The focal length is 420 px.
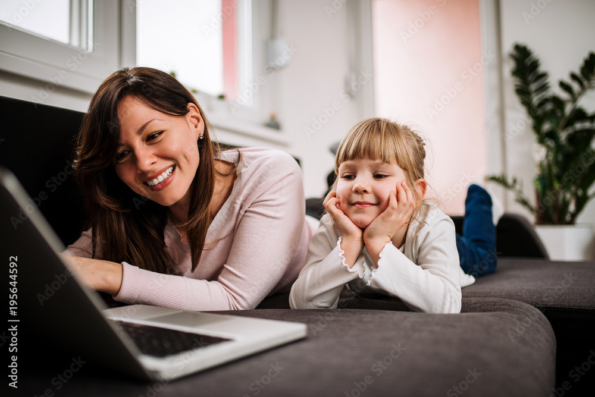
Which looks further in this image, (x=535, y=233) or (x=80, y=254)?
(x=535, y=233)

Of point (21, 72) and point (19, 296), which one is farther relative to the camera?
point (21, 72)

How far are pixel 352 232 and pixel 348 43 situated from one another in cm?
312

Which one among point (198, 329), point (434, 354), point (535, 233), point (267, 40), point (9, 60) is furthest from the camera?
point (267, 40)

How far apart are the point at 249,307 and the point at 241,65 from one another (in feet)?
6.46

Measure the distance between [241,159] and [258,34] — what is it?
5.77 feet

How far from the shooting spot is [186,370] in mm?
375

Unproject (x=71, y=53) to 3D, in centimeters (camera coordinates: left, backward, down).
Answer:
(74, -135, -47)

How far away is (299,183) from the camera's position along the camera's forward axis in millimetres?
1046

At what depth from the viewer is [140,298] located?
0.81 meters

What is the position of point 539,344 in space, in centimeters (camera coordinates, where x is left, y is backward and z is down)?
(-32, -55, 19)

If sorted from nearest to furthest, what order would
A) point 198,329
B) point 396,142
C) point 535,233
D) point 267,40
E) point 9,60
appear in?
1. point 198,329
2. point 396,142
3. point 9,60
4. point 535,233
5. point 267,40

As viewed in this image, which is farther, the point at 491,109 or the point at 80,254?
the point at 491,109

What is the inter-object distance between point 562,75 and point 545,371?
11.7 ft

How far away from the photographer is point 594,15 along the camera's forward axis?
3207mm

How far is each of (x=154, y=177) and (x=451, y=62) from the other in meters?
3.36

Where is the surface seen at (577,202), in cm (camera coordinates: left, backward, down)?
(-201, -299, 3)

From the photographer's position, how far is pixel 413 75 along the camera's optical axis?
372 centimetres

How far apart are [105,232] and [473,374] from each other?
0.85m

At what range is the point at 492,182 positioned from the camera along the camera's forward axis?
3402 millimetres

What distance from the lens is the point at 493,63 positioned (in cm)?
346

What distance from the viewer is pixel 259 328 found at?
485 mm

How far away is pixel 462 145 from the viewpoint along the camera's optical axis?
11.6ft
